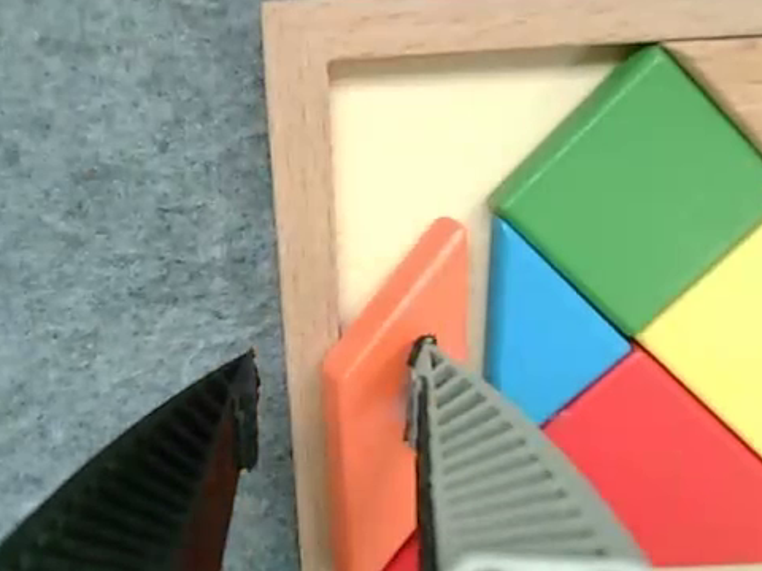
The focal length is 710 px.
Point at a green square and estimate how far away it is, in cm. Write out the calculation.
Position in the image: (643, 184)
Opposite edges: (568, 117), (707, 271)
Span in the image = √((707 − 568)² + (271 − 117)²) = 207 px
Actual span ≈ 3.6 cm
Distance = focal length × actual span ÷ span in the image = 710 × 3.6 ÷ 207 = 12.3 cm
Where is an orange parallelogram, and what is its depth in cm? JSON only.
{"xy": [384, 413], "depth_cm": 13.0}
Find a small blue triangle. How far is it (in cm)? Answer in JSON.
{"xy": [548, 335], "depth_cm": 12.6}
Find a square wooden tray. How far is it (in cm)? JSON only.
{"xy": [297, 206], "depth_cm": 12.2}
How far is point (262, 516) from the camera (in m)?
0.150
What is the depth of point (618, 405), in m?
0.131
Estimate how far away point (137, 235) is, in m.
0.132
